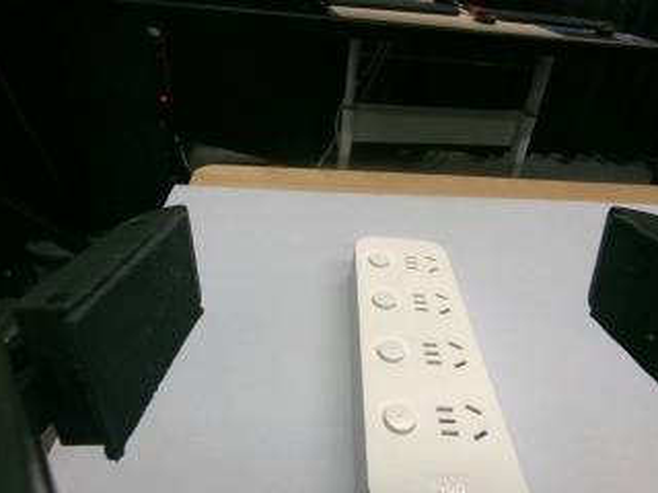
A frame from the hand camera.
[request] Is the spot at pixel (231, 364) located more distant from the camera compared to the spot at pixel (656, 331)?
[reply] Yes.
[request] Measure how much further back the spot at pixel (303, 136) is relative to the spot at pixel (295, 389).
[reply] 175.8 centimeters.
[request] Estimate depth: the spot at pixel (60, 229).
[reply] 118.4 centimeters.
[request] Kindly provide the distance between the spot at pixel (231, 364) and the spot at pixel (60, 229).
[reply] 112.0 centimeters.
